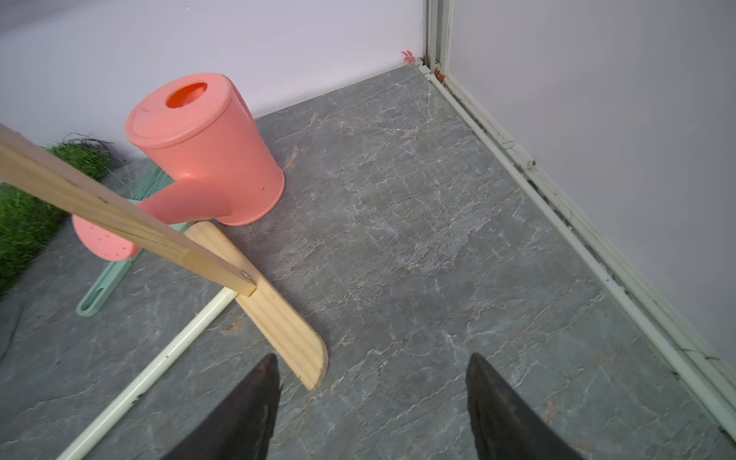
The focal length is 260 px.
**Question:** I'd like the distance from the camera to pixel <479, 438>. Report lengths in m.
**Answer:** Approximately 0.080 m

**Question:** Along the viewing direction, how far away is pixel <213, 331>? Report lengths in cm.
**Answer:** Approximately 24.1 cm

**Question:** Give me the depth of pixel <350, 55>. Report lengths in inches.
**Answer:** Approximately 15.4 in

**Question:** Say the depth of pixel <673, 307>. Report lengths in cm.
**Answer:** Approximately 19.7 cm

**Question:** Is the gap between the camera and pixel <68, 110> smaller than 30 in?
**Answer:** Yes

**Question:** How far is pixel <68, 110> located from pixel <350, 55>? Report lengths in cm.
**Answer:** Approximately 38.6 cm

